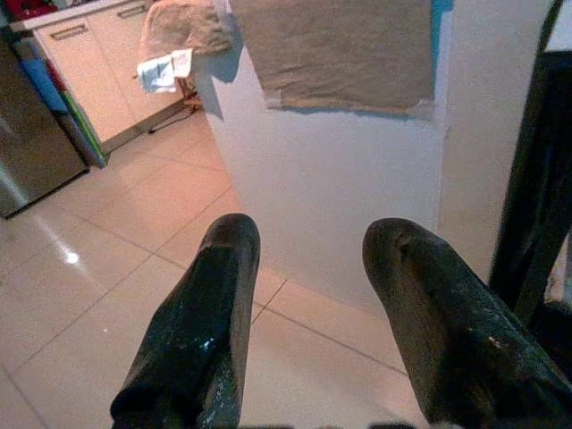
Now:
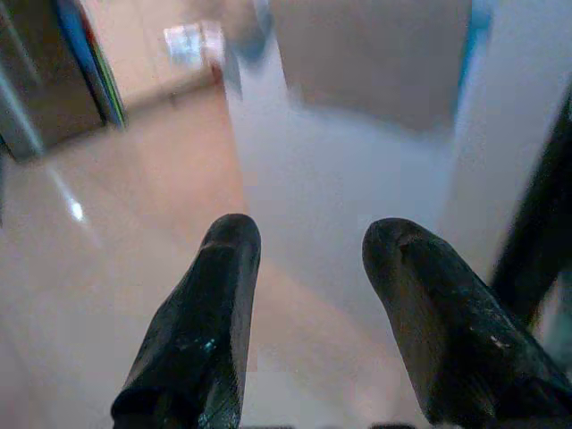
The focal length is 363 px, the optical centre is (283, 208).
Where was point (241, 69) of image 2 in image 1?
[216, 84]
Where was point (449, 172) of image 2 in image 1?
[437, 147]
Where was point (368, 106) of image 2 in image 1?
[347, 97]
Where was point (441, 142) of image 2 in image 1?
[424, 118]
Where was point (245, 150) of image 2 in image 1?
[232, 164]
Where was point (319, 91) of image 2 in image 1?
[296, 91]
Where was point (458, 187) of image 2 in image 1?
[448, 159]
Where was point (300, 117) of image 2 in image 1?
[282, 120]
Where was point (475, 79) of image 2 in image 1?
[446, 50]
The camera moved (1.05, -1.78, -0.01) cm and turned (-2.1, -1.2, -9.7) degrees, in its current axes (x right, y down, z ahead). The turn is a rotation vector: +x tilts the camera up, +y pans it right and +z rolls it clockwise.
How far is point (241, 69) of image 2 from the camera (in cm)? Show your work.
Same point in image 1: (216, 84)
Lens distortion: small
With the camera's turn undone = (216, 84) rotated by (2.1, 1.2, 9.7) degrees = (246, 60)
Shift in y = 60 − 69 = -9 px, too small to triangulate
Estimated depth ≈ 73.9 cm
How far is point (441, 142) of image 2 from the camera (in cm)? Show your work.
Same point in image 1: (424, 118)
Lens distortion: small
With the camera's turn undone = (424, 118) rotated by (2.1, 1.2, 9.7) degrees = (449, 129)
Shift in y = 129 − 142 = -13 px
Pixels from centre = 129 − 208 = -79 px
Depth = (focal length × move down − pixels from centre × move ahead) ÷ shift = (363 × (-1.78) − (-79) × (-0.01)) ÷ (-13) = (-646.14 − 0.79) ÷ (-13) = -646.93 ÷ (-13) = 49.8 cm
